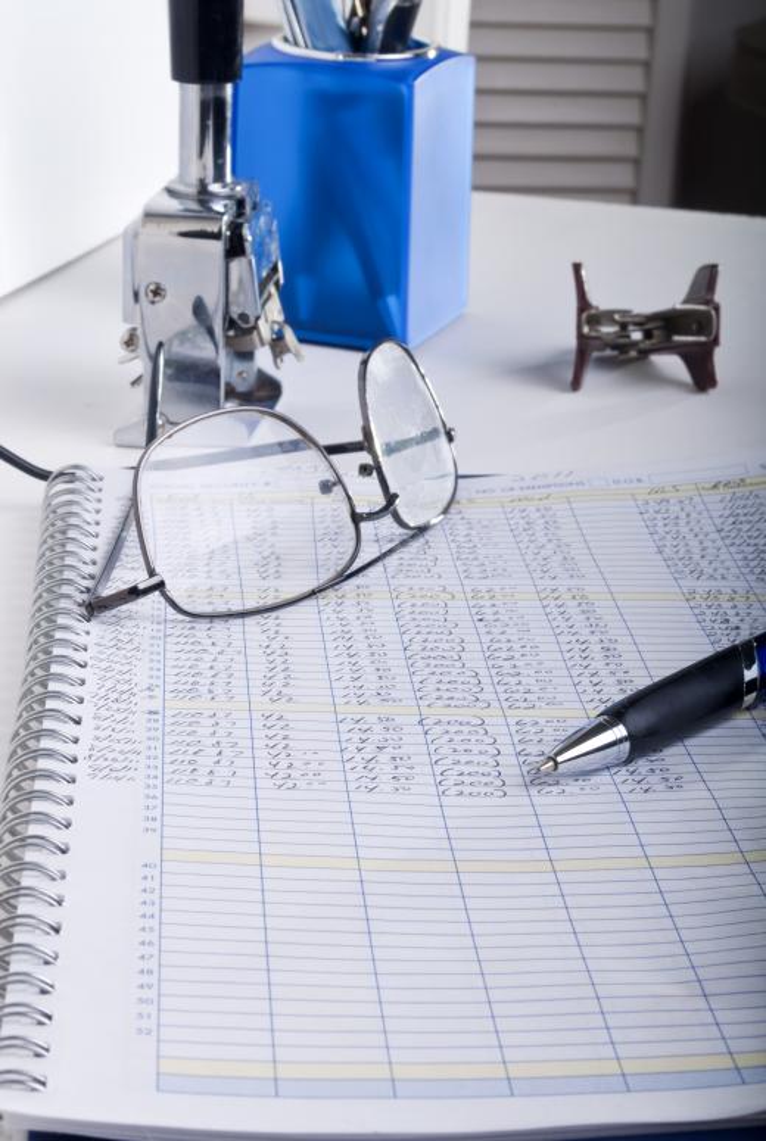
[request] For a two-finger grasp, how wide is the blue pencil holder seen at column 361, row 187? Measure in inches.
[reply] 2.9 in.
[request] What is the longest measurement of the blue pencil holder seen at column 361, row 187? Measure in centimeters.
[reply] 10.6 cm.
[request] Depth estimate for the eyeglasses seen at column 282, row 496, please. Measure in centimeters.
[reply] 69.6 cm.
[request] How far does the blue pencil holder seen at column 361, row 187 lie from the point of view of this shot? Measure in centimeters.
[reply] 80.3 cm.
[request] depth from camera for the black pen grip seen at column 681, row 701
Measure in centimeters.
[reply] 58.7 cm.
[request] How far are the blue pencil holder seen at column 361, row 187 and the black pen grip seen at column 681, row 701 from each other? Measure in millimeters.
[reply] 291 mm.
